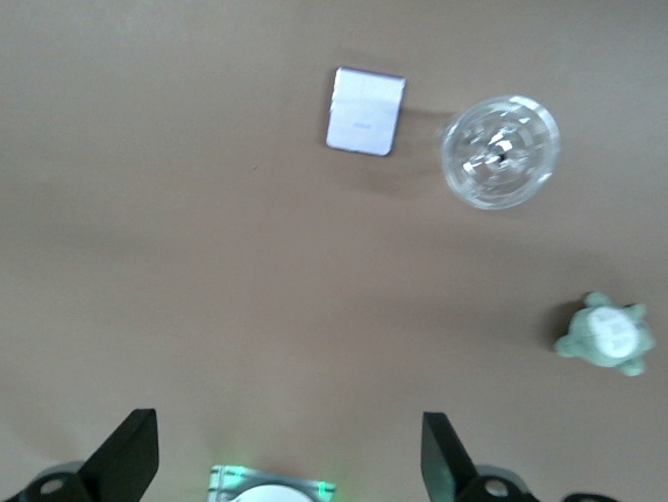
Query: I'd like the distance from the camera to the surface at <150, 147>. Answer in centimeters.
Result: Close to 53.7 centimeters.
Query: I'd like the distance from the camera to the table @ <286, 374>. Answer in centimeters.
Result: Close to 63.7 centimeters.
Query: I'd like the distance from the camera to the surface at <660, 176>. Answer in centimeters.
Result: Close to 54.7 centimeters.
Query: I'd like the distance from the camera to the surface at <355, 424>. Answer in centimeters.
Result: Close to 66.4 centimeters.
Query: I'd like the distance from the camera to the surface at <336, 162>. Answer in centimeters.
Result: Close to 54.3 centimeters.
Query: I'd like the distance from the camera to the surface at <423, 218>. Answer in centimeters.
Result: Close to 56.4 centimeters.
